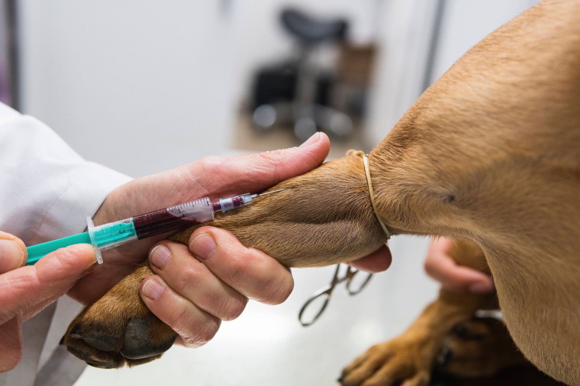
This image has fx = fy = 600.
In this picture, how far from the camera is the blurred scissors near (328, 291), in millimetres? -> 335
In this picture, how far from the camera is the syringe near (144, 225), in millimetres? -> 304
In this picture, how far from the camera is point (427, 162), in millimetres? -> 272
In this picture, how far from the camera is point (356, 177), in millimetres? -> 303
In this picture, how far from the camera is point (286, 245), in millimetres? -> 299
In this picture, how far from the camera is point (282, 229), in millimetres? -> 300
